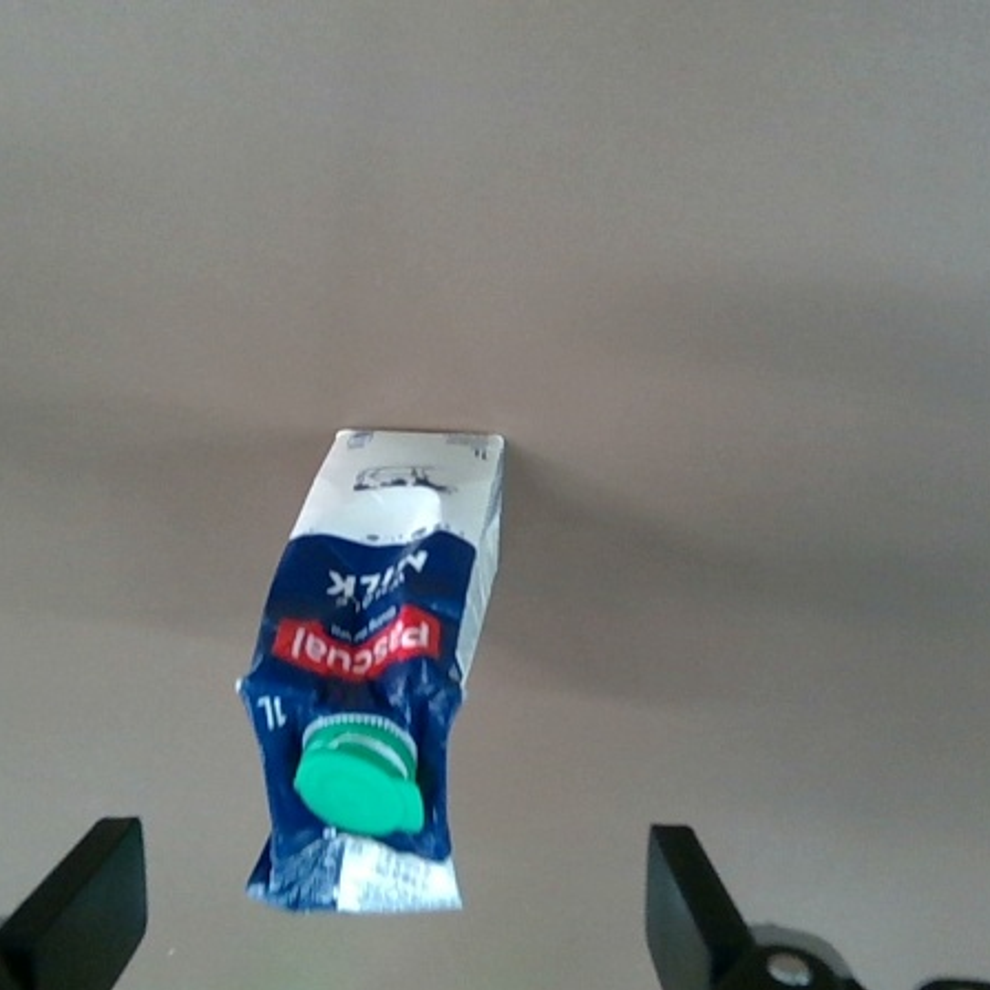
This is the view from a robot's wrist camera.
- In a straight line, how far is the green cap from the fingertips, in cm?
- 5.6 cm.
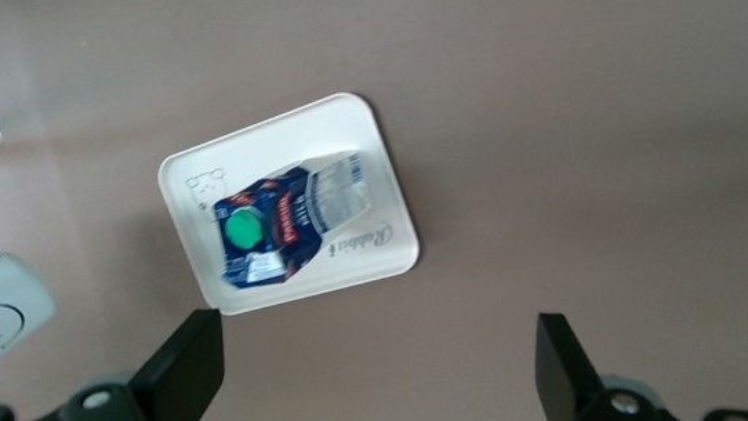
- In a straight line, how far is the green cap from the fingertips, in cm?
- 30.7 cm.
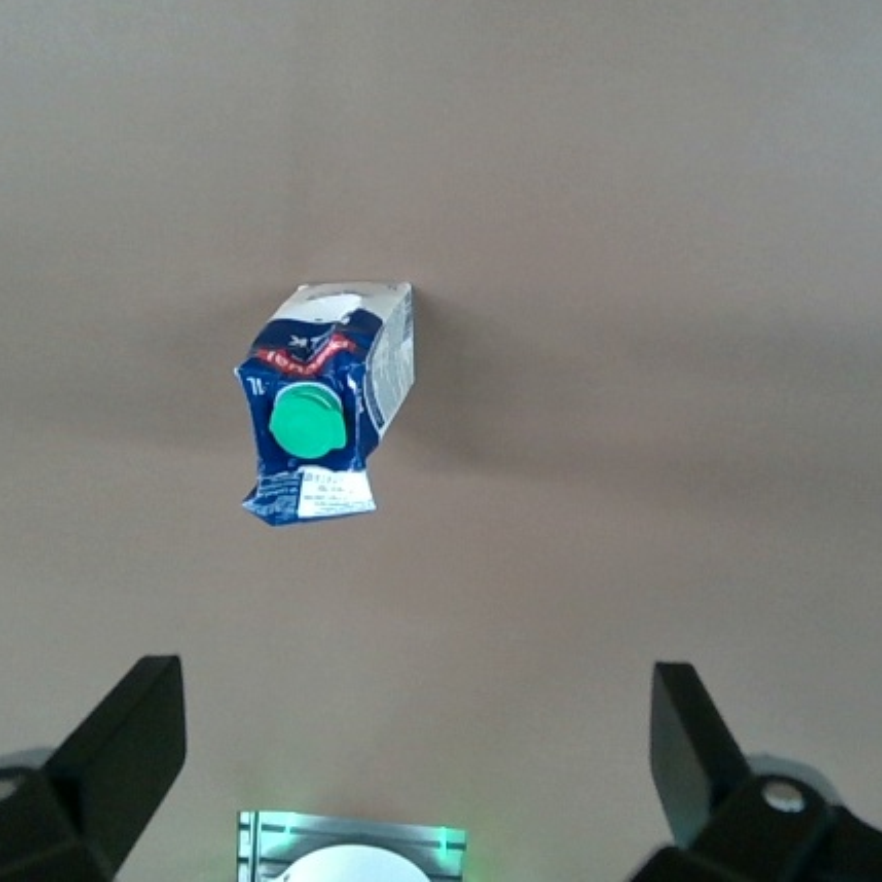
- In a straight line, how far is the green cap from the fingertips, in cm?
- 20.3 cm.
